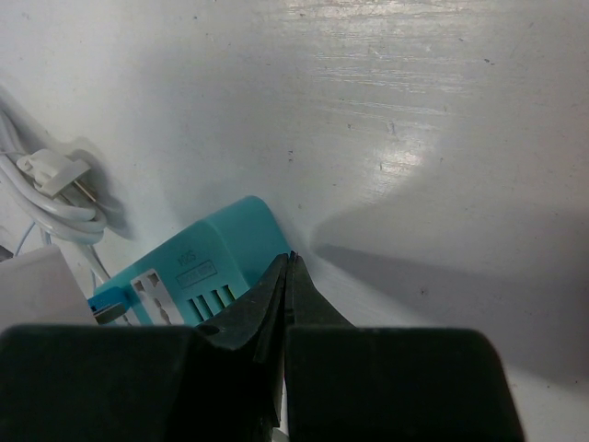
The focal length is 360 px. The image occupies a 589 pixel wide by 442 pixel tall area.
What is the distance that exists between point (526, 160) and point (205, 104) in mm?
132

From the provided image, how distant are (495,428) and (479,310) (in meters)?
0.111

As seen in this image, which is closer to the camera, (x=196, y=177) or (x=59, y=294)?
(x=59, y=294)

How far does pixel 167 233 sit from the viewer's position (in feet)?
0.732

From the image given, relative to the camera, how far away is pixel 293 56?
0.134 m

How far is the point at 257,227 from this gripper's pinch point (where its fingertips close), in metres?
0.023

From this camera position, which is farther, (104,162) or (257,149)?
(104,162)

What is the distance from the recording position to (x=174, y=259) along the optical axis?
0.561 ft

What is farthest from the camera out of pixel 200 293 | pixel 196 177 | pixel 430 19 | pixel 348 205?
pixel 196 177

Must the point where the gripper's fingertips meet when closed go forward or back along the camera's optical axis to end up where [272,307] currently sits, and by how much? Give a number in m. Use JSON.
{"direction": "back", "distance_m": 0.057}

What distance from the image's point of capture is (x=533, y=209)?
10.7cm

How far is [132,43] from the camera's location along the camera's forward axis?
0.594 ft

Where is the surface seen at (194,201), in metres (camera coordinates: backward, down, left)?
(-0.197, -0.010, 0.058)

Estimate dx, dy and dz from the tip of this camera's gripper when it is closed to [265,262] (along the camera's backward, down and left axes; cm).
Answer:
(-0.8, 0.0, 1.0)

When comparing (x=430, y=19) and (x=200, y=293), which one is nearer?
(x=430, y=19)

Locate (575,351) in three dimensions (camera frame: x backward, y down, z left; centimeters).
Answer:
(-11.4, 4.2, -8.7)

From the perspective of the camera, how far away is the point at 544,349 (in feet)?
0.390

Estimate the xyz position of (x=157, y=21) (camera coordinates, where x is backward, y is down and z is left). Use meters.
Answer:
(-0.166, -0.092, 0.067)

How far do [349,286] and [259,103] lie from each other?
8.6 cm

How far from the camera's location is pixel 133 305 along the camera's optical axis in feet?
0.702

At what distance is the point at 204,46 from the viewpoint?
156 millimetres

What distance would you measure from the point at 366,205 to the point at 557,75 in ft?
0.228

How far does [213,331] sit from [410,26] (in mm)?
102

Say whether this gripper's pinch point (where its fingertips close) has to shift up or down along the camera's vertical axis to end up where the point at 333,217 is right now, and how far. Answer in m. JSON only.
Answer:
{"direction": "up", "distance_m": 0.019}

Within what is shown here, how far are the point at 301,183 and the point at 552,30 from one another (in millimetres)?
94

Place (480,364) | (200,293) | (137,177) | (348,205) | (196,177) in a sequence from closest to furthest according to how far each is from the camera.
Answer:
(480,364) → (348,205) → (200,293) → (196,177) → (137,177)

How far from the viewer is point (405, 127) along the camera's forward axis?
120mm
